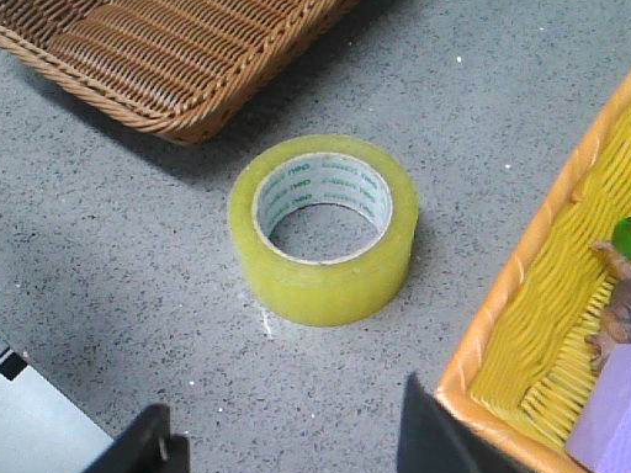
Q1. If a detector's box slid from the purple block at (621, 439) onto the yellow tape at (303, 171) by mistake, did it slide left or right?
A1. Left

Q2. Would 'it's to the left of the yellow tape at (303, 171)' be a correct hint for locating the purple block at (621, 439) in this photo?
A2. No

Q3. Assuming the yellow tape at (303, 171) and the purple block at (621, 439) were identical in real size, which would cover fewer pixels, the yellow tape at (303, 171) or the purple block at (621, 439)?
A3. The yellow tape

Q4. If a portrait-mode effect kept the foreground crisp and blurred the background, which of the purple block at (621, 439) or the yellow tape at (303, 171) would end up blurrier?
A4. The yellow tape

